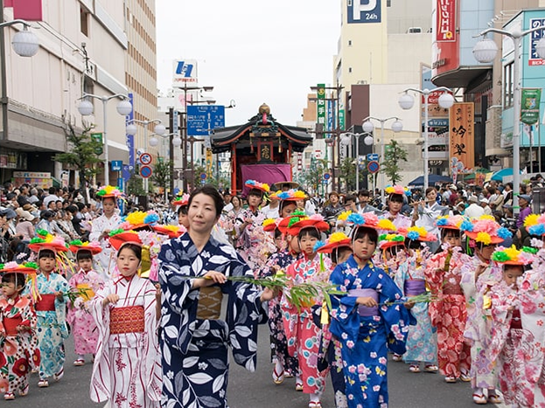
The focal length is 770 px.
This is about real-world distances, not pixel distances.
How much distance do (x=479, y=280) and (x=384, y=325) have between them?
5.51ft

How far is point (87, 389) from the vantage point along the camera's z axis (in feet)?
25.8

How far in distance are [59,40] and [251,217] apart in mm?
28336

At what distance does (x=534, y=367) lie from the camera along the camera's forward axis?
639 centimetres

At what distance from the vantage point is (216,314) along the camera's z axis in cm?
472

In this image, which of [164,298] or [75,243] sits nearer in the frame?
[164,298]

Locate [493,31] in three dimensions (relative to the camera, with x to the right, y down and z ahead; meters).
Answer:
(5.05, -3.96, 17.74)

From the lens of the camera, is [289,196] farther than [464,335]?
Yes

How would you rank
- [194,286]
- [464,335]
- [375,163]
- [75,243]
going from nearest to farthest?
[194,286], [464,335], [75,243], [375,163]

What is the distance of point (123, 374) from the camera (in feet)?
19.6

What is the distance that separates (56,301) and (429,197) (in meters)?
8.29

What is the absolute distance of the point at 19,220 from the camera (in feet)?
55.0

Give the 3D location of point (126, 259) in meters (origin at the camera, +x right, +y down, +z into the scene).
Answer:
(-1.14, 0.44, 6.03)

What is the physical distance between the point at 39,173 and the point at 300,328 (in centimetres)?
2727

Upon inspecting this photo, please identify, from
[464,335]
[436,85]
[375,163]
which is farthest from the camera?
[436,85]

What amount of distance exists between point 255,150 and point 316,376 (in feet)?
53.1

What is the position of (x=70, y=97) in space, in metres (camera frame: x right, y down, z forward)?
(-10.39, -5.49, 39.60)

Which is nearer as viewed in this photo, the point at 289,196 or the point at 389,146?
the point at 289,196

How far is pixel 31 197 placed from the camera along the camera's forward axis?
22.0 m

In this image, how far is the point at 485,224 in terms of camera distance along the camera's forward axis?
767 centimetres

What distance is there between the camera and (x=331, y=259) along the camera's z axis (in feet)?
24.2

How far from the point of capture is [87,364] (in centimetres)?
909

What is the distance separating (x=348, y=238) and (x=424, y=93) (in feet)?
78.3
